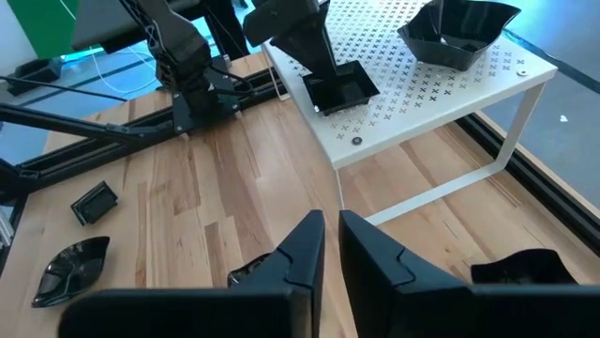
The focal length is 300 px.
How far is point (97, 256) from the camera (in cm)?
42.2
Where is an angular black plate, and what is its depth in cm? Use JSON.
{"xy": [73, 268], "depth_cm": 41.3}
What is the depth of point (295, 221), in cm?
41.2
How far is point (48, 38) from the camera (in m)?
2.69
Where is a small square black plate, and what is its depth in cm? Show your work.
Pixel: (347, 93)
Edges: (310, 97), (369, 79)
Apparent span = √((369 − 310)² + (97 − 79)²) = 62 px
Physical span ≈ 6.2 cm
Distance from the camera = focal length × physical span / apparent span = 300 × 6.2 / 62 = 30.0 cm
